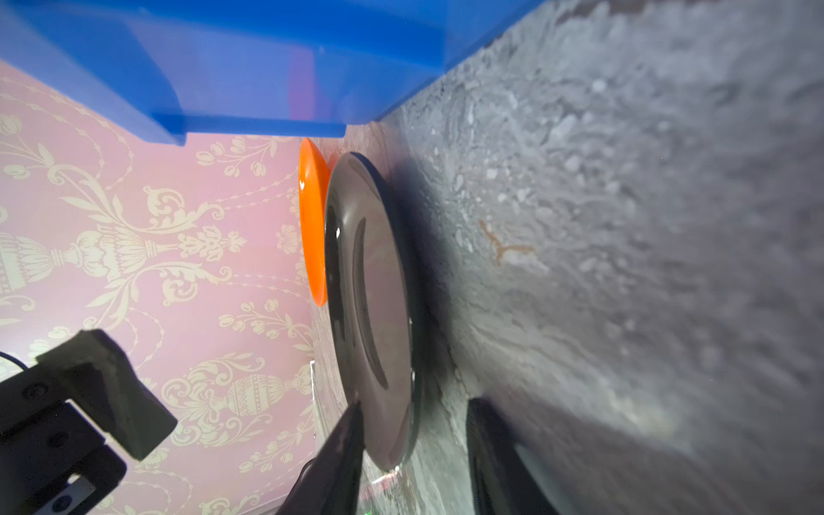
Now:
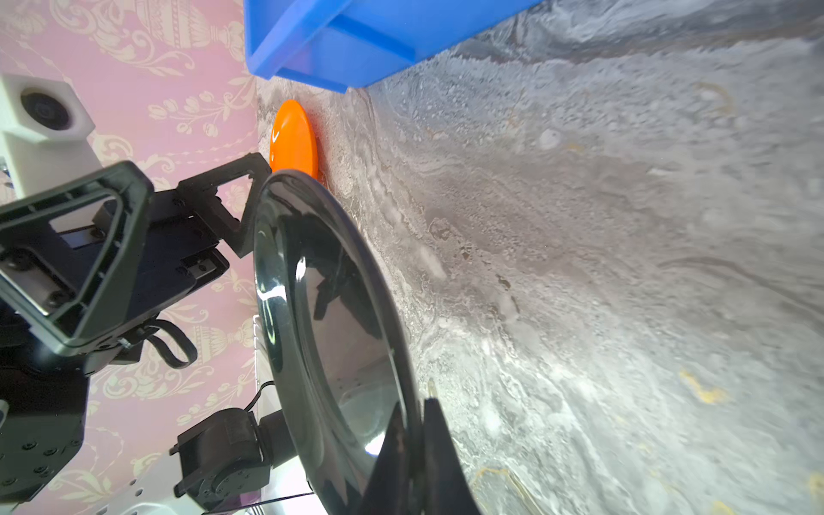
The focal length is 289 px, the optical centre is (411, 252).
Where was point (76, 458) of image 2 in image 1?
[152, 500]
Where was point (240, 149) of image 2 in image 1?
[290, 186]
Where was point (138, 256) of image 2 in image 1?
moved
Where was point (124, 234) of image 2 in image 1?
moved
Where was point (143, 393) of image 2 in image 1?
[207, 441]
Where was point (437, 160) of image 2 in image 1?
[518, 327]
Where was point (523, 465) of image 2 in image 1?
out of view
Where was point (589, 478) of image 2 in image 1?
out of view
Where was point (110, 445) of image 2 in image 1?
[181, 489]
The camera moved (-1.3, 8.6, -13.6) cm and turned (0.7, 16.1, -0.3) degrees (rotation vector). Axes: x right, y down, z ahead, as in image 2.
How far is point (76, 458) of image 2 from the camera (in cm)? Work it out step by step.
Same point in image 1: (152, 500)
Lens distortion: small, but non-square pixels can throw off triangulation
Estimated depth ≈ 49.9 cm
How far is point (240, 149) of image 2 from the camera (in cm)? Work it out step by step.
Same point in image 1: (290, 186)
Lens distortion: small
With the camera's turn undone = (290, 186) rotated by (-0.7, -16.1, 0.3) degrees = (180, 177)
Disparity in x = 180 - 240 = -60 px
Pixels from centre = 180 - 411 = -231 px
Depth = (focal length * move right - pixels from centre * move ahead) / disparity = (289 * (-1.3) - (-231) * (-13.6)) / (-60) = (-375.7 - 3141.6) / (-60) = -3517.3 / (-60) = 58.6 cm
